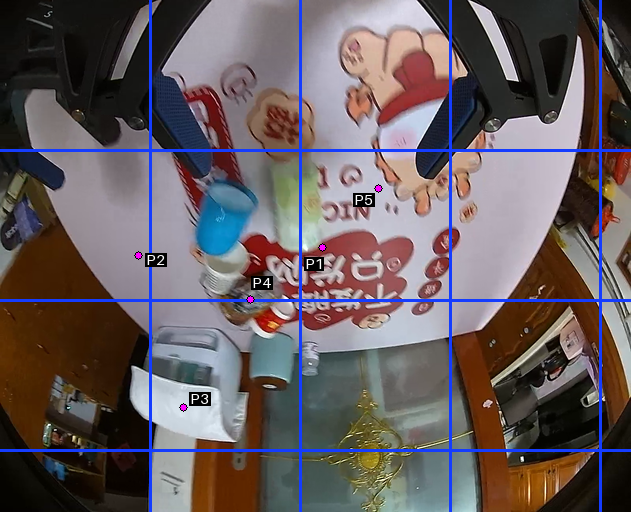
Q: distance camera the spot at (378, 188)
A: About 0.331m.
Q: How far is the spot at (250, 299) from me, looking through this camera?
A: 0.400m, roughly.
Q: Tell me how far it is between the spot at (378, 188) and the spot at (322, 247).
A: It comes to 0.136m.
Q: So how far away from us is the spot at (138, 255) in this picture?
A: Roughly 0.416m from the viewpoint.
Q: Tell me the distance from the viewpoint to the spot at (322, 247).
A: Approximately 0.402m.
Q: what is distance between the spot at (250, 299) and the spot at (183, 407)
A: That's roughly 0.338m.
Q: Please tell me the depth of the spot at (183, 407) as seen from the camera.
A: About 0.398m from the camera.
